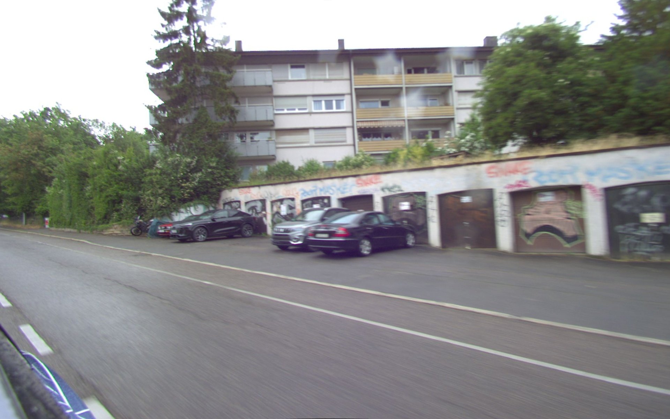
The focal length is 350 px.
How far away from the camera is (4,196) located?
50054mm

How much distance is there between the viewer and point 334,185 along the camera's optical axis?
17.0 m

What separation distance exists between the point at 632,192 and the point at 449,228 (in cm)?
542

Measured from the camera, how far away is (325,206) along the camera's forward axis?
57.8 ft

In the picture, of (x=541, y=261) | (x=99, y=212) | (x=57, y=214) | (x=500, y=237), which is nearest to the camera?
(x=541, y=261)

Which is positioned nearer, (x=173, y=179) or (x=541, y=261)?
(x=541, y=261)

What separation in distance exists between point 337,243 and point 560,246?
7249mm

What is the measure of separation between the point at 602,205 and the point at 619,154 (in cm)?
147

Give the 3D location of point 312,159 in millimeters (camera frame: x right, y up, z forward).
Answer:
(-1502, 4011, 29636)

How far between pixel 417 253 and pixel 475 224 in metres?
2.36

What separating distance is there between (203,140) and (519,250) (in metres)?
19.5

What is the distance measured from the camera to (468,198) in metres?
12.9

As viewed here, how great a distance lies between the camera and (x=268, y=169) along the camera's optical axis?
2950 centimetres

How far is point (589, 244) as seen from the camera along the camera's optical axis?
35.2 feet

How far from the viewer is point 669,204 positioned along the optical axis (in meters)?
9.36

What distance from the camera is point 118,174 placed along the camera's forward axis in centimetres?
2375

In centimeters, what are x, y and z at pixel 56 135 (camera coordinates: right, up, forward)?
(-3392, 875, 4319)

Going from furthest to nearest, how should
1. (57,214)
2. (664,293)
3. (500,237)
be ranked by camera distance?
(57,214) > (500,237) > (664,293)

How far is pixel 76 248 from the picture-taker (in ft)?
56.6

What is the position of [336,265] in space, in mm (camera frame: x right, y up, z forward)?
(194, -1621, 10156)

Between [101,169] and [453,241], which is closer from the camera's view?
[453,241]

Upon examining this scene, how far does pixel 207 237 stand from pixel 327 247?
932 centimetres

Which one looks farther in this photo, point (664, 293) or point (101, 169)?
point (101, 169)
